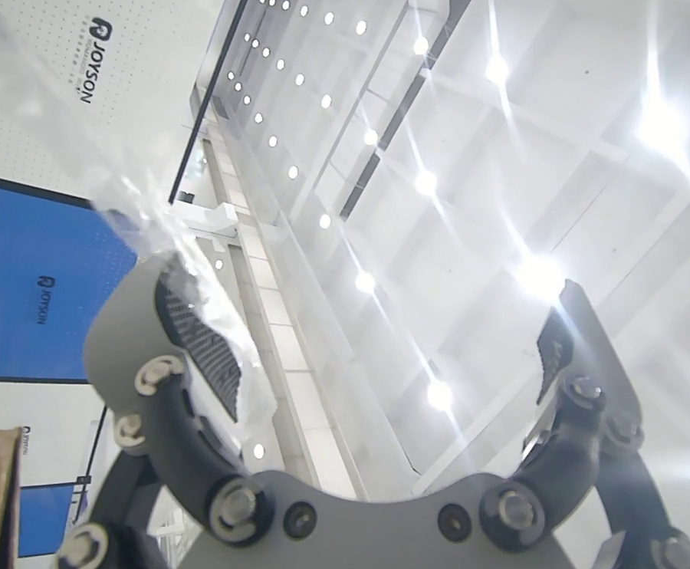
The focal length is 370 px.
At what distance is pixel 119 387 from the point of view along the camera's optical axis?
83 mm

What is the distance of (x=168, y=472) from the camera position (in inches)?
2.83

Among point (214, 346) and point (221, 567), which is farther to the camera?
point (214, 346)

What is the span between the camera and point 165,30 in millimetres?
1731

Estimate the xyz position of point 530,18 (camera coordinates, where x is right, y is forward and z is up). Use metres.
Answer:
(2.780, 4.960, 4.030)

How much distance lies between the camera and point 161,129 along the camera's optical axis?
6.590ft

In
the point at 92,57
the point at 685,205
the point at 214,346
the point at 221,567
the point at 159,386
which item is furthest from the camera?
the point at 685,205

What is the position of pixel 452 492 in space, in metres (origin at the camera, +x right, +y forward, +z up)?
(0.018, 0.062, -0.036)

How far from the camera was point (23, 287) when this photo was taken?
2245 mm

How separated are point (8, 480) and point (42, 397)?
10.870 ft

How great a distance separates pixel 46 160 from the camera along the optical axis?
6.235 feet

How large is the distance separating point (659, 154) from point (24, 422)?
6.761 m

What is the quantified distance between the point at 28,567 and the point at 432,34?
31.340ft

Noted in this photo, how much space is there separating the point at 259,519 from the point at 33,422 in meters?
3.781

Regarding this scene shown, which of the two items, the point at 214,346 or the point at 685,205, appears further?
the point at 685,205

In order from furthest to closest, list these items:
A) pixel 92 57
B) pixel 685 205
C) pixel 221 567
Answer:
pixel 685 205, pixel 92 57, pixel 221 567

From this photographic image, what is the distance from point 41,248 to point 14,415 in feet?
4.813

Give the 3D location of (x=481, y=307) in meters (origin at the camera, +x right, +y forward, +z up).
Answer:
(2.042, 5.383, -0.343)

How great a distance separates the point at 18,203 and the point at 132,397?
2.569 metres

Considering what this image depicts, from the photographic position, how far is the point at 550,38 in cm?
488.8

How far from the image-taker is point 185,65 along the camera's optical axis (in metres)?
1.858

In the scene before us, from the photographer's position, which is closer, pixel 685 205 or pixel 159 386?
pixel 159 386

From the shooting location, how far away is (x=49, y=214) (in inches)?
80.92
